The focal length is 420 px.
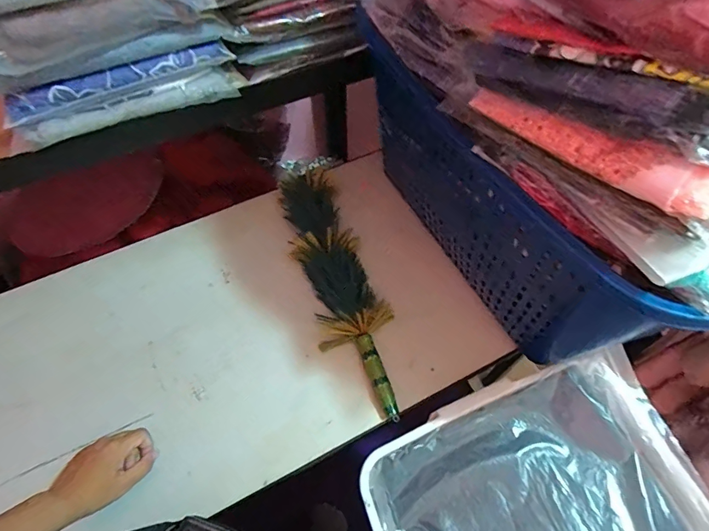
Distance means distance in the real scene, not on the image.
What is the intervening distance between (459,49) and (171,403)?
0.562 metres

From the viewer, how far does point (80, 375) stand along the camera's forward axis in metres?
0.603

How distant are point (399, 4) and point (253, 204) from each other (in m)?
0.406

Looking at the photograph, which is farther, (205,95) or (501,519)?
(205,95)

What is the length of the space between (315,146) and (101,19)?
2.687ft

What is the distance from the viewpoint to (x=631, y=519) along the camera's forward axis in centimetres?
49.4

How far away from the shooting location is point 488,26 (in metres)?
0.359

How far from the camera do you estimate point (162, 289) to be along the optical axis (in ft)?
2.181

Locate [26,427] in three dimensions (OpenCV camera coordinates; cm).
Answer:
(-44.2, 21.9, 56.6)

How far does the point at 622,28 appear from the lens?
0.891 ft

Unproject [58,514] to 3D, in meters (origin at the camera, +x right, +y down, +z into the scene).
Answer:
(-0.316, 0.266, 0.449)

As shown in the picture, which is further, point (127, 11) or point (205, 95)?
point (205, 95)

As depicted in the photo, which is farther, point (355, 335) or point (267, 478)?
point (355, 335)

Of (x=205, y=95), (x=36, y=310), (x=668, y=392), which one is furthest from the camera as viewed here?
(x=668, y=392)

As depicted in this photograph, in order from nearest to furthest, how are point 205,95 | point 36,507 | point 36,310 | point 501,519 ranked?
1. point 36,507
2. point 501,519
3. point 205,95
4. point 36,310

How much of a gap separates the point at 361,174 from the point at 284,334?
300mm

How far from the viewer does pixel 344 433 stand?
22.18 inches

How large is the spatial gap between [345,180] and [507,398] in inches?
16.72

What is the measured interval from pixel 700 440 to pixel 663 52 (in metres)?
0.943

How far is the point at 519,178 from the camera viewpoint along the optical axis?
15.97 inches

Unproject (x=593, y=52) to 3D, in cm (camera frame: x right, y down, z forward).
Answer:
(17.3, -15.4, 30.4)

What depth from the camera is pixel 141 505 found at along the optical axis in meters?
0.514

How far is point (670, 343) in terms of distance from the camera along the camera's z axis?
931 mm
